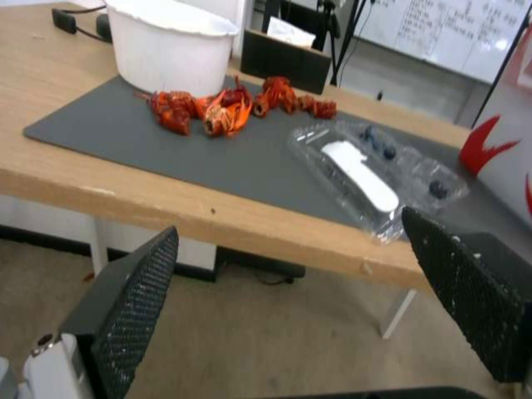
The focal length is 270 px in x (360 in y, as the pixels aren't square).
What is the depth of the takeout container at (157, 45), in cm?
42.6
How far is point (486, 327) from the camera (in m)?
0.073
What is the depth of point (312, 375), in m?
1.054
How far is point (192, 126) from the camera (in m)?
0.397
